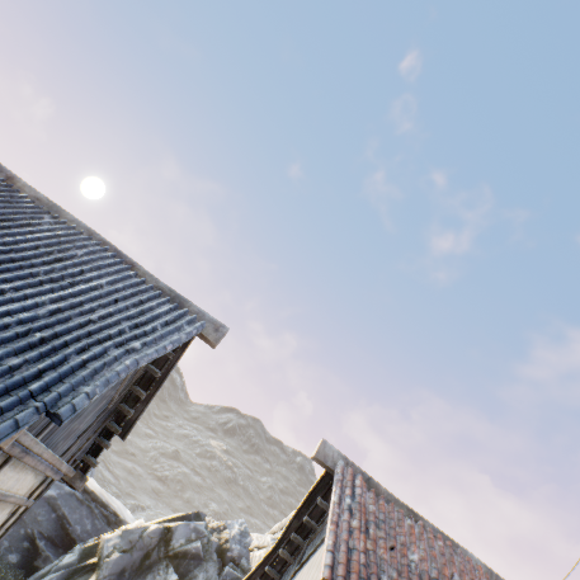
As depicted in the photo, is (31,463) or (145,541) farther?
(145,541)

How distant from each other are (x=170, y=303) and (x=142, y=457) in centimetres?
6377

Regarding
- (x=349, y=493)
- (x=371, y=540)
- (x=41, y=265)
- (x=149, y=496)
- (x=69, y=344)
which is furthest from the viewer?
(x=149, y=496)

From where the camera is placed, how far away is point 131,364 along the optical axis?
5105 millimetres

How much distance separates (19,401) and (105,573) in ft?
34.9

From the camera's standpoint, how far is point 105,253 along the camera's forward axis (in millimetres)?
7131

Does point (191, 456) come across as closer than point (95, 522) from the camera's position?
No

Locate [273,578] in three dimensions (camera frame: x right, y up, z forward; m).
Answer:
(-0.33, -5.30, 7.77)

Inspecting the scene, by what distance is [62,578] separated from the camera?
1176 centimetres

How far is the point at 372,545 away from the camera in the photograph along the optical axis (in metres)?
6.08

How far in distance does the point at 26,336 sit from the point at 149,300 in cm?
229

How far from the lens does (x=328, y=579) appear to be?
500 centimetres

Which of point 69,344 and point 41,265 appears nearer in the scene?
point 69,344

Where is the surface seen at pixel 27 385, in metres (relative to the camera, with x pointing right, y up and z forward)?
(-2.64, -0.95, 4.02)

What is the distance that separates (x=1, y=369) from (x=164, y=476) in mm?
64291

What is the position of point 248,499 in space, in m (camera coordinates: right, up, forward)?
(-8.41, -40.73, 81.26)

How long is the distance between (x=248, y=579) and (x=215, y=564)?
5.64 meters

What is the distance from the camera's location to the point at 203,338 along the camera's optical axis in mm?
7040

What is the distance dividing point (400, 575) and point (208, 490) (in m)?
71.2

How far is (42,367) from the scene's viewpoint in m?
4.25

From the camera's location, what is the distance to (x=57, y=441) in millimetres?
5691

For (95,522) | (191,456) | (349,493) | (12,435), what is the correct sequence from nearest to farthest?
(12,435), (349,493), (95,522), (191,456)

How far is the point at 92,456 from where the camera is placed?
7.48 metres
